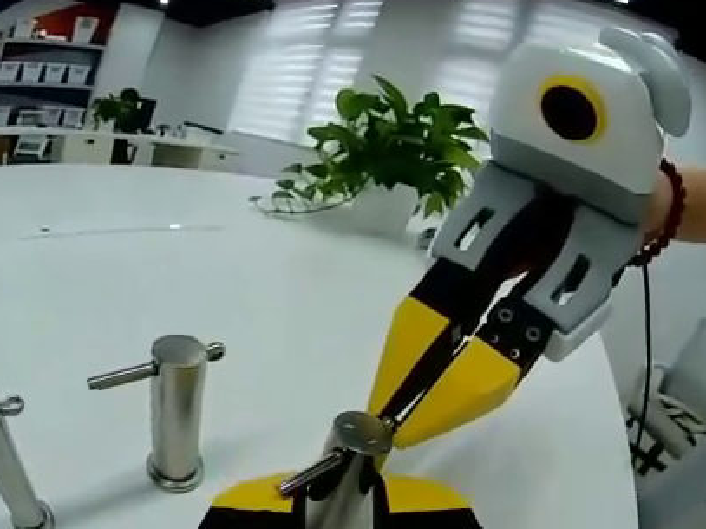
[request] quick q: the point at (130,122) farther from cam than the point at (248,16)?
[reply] no
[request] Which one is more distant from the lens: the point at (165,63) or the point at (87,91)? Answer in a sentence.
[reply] Comparing how far the point at (165,63) and the point at (87,91) are from the camera, the farther is the point at (165,63).
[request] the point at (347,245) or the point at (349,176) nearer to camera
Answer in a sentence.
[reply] The nearer to the camera, of the point at (347,245) and the point at (349,176), is the point at (347,245).
